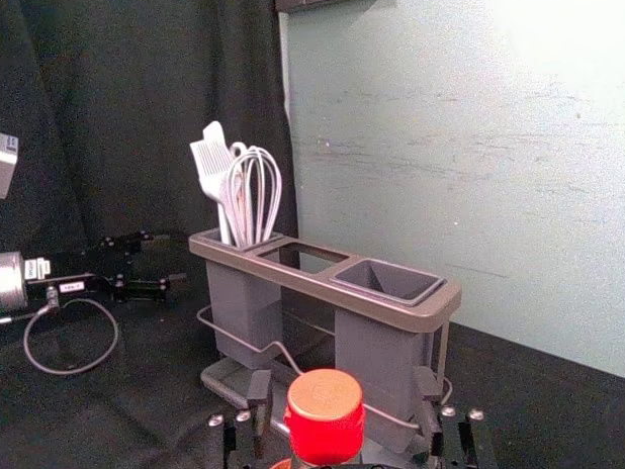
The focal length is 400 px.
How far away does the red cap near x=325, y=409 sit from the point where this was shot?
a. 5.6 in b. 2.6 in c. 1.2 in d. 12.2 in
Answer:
a.
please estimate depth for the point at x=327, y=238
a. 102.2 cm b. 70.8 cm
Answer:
a.
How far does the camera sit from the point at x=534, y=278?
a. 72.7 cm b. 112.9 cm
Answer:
a.
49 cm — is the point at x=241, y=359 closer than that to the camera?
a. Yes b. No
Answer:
a.
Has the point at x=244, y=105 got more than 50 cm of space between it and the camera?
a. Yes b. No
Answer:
a.
